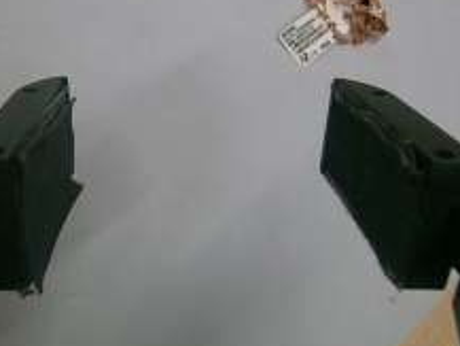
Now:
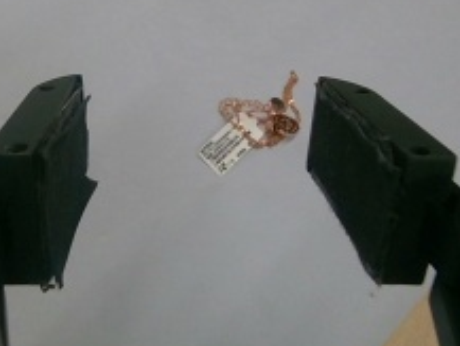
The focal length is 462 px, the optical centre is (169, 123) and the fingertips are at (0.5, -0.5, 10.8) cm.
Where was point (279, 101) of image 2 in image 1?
out of view
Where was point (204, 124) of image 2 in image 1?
[284, 8]
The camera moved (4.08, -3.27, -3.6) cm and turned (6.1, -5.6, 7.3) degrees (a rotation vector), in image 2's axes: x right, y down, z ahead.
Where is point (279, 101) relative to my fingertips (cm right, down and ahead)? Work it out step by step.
Same point in image 1: out of view, so can't triangulate
Depth by eye ~ 22.3 cm
Right of the camera = (x - centre x) * depth / focal length = (279 - 169) * 22.3 / 462 = 5.3 cm
Down from the camera = (y - centre y) * depth / focal length = (101 - 123) * 22.3 / 462 = -1.1 cm
From the fingertips = (right, down, depth) - fingertips = (5.3, -1.1, 22.3) - (0.5, -0.5, 10.8) = (4.8, -0.6, 11.5) cm
Between the fingers? no
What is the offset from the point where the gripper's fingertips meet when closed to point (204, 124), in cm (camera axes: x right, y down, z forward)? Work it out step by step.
Same point in image 1: (284, 8)
Lens distortion: small
Corrected for the turn = (284, 8) rotated by (-6.1, 5.6, -7.3) degrees = (317, 40)
Parallax in x = 317 - 204 = 113 px
Pixels from centre = 317 - 169 = 148 px
Depth = (focal length * move right - pixels from centre * move ahead) / parallax = (462 * 4.08 - 148 * (-3.6)) / 113 = (1884.96 - (-532.8)) / 113 = 2417.76 / 113 = 21.4 cm
Right of the camera = (x - centre x) * depth / focal length = (204 - 169) * 21.4 / 462 = 1.6 cm
Down from the camera = (y - centre y) * depth / focal length = (124 - 123) * 21.4 / 462 = 0.0 cm
From the fingertips = (right, down, depth) - fingertips = (1.6, 0.0, 21.4) - (0.5, -0.5, 10.8) = (1.1, 0.5, 10.6) cm
Between the fingers? no
